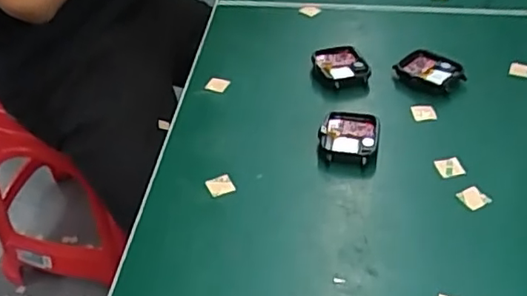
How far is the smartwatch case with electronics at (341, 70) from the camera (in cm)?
45.8
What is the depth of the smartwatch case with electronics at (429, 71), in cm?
45.7
